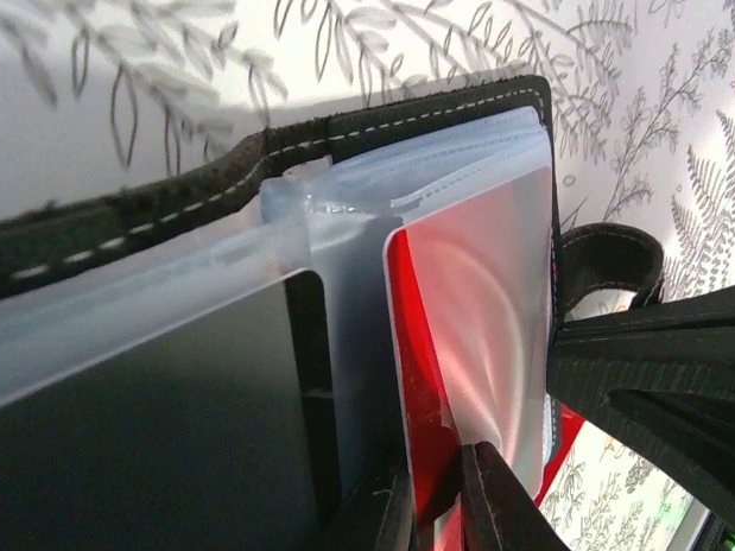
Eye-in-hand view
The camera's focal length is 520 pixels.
Does the direction the gripper faces take it within 0.54 inches of the red card at (482, 309)? (yes/no) -> No
